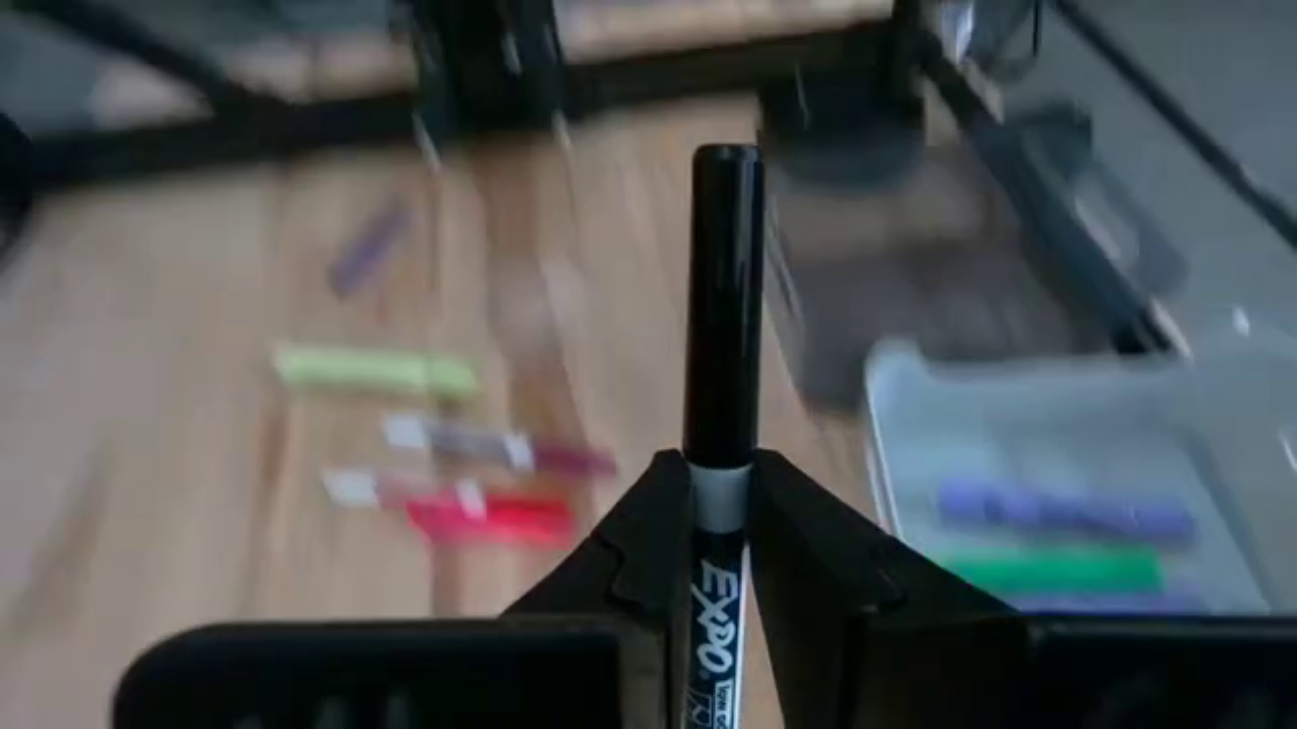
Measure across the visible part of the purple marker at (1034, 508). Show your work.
True size ≈ 12.0 cm
Edges: (937, 500), (1195, 523)
Apparent size = √((1195 - 937)² + (523 - 500)²) = 259 px
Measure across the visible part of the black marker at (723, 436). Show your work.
True size ≈ 1.1 cm
Edges: (683, 435), (754, 438)
Apparent size = √((754 - 683)² + (438 - 435)²) = 71 px
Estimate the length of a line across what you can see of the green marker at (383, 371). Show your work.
True size ≈ 12.8 cm
Edges: (273, 363), (475, 378)
Apparent size = √((475 - 273)² + (378 - 363)²) = 203 px
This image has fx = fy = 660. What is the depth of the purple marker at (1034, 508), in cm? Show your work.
Distance from the camera = focal length · true size / apparent size = 660 · 12.0 / 259 = 30.6 cm
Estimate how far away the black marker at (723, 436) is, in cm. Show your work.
Distance from the camera = focal length · true size / apparent size = 660 · 1.1 / 71 = 10.2 cm
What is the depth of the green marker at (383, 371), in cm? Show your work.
Distance from the camera = focal length · true size / apparent size = 660 · 12.8 / 203 = 41.6 cm
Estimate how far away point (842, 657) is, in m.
0.063
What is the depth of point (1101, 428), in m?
0.353
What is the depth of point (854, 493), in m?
0.349
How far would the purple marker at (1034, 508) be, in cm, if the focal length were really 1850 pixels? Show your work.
Distance from the camera = focal length · true size / apparent size = 1850 · 12.0 / 259 = 85.7 cm
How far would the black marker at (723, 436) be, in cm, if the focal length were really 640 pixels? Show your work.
Distance from the camera = focal length · true size / apparent size = 640 · 1.1 / 71 = 9.9 cm
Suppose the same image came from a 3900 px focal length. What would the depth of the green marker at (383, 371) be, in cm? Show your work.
Distance from the camera = focal length · true size / apparent size = 3900 · 12.8 / 203 = 245.9 cm
